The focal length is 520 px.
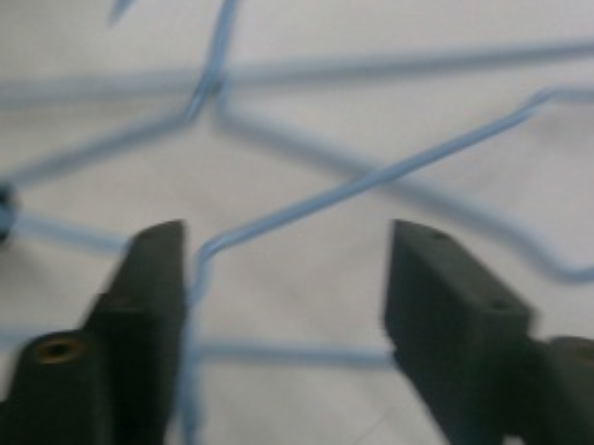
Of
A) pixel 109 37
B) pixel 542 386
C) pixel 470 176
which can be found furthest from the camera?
pixel 109 37

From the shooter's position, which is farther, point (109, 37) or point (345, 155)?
point (109, 37)

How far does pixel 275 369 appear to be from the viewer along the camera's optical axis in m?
0.189

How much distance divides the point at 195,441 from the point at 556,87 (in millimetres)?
209

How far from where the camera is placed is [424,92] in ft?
0.782

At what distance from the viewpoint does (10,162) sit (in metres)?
0.218

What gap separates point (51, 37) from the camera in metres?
0.245

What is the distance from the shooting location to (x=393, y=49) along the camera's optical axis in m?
0.247

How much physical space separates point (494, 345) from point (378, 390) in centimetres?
12.0

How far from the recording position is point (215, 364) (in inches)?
7.43

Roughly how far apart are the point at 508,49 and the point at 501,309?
0.673 feet

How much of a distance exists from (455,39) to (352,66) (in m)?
0.049

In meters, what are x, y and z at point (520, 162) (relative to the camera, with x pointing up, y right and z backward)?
(0.024, 0.091, -0.226)

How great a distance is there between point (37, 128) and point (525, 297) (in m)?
0.215

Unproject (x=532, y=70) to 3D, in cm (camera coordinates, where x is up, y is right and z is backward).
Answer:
(6.6, 10.3, -24.4)

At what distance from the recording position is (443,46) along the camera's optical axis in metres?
0.248

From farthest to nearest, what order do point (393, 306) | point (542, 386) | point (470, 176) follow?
point (470, 176)
point (393, 306)
point (542, 386)

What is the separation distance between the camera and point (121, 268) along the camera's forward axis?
0.084 m

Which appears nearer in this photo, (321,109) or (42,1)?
(321,109)

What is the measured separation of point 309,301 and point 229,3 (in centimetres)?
15.3

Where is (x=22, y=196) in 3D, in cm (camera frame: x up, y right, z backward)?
(1.1, -11.8, -21.2)

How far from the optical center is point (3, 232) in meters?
0.189

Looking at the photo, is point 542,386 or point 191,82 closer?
point 542,386
